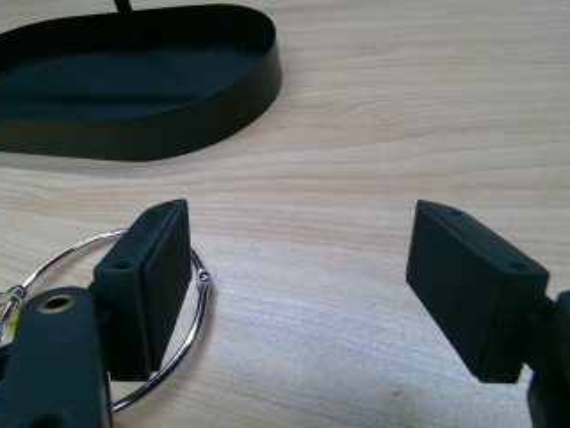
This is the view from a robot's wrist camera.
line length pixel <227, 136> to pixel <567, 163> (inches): 6.7
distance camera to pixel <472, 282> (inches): 3.0
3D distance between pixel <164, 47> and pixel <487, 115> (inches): 10.3
